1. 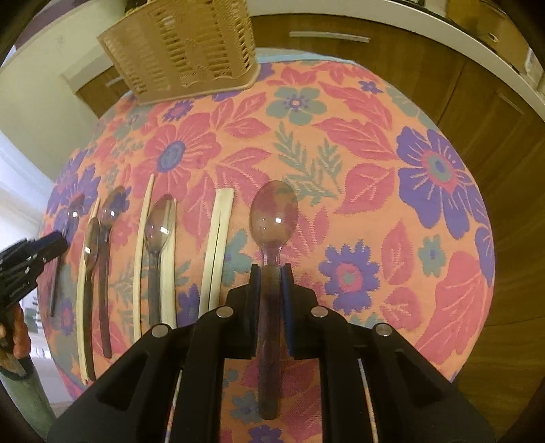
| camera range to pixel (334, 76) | 20.2 centimetres. |
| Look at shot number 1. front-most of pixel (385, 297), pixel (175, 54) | Pixel (385, 297). |
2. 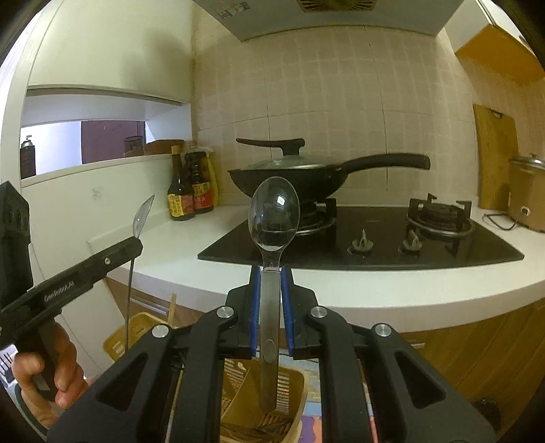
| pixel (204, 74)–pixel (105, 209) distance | 74.1 centimetres. |
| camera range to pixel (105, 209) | 47.3 centimetres. |
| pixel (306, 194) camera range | 44.4 centimetres. |
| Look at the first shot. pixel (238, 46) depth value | 15.5 centimetres. |
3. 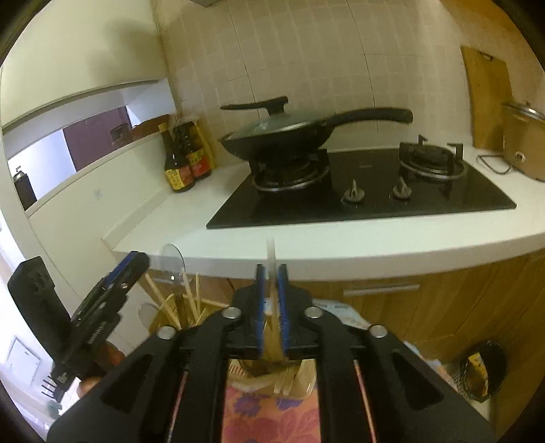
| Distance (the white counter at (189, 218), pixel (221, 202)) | 9.4 centimetres. |
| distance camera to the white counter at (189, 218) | 51.8 centimetres. |
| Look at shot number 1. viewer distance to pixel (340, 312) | 11.5 centimetres. |
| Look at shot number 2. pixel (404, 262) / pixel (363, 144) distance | 54.3 centimetres. |
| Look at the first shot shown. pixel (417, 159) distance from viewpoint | 14.8 centimetres. |
